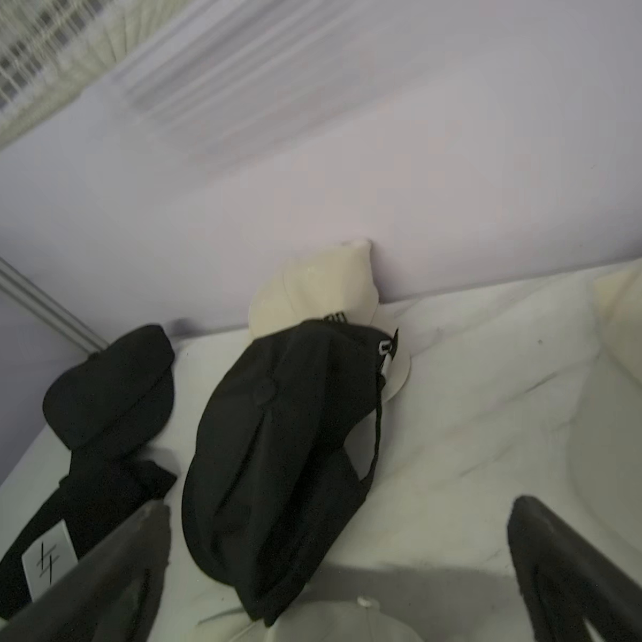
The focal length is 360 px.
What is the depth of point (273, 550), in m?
0.228
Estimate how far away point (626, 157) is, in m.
0.291
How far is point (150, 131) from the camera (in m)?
0.387
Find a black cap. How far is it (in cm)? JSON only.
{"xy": [273, 491], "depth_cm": 22.5}
